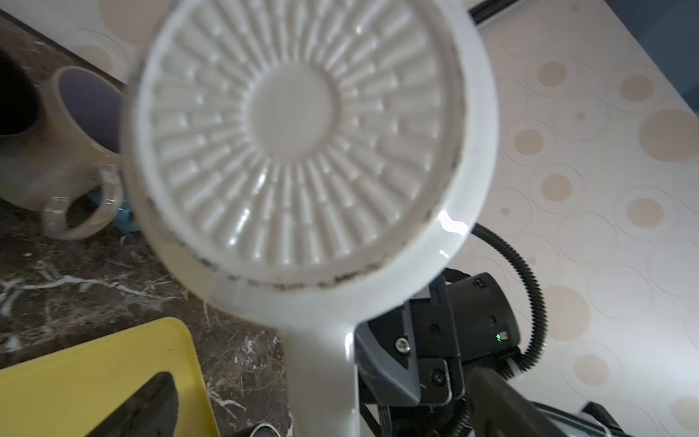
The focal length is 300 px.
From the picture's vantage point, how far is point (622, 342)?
64.2 centimetres

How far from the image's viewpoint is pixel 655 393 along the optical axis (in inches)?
24.51

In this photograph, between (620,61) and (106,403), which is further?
(620,61)

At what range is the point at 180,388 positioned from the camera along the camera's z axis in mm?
342

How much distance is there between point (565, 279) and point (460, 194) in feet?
2.48

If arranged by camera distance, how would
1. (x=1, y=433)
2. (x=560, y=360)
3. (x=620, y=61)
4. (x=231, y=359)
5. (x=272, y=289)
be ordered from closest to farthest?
1. (x=272, y=289)
2. (x=1, y=433)
3. (x=231, y=359)
4. (x=560, y=360)
5. (x=620, y=61)

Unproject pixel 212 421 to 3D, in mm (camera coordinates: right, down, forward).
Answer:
(-173, 237, 357)

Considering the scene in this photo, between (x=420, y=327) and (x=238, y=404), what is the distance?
378 mm

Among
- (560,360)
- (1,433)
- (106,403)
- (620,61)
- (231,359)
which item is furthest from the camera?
(620,61)

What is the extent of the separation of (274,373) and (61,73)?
50.5 centimetres

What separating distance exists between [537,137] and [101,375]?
0.86 metres

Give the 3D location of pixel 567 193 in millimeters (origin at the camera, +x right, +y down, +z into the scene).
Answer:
(469, -52, 693)

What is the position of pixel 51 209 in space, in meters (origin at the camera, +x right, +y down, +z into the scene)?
(-0.283, -0.008, 0.256)

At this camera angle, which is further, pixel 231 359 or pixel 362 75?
pixel 231 359

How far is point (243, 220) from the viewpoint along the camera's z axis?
6.1cm

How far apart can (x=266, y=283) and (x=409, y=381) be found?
0.400 feet

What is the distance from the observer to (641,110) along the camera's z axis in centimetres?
68.7

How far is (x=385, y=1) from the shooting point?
6.4 centimetres

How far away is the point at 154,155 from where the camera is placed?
5.9 cm

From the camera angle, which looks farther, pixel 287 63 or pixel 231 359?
pixel 231 359

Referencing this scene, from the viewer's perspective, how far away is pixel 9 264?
0.23 m

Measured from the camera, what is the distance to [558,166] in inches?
27.69

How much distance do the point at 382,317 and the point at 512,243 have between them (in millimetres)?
636
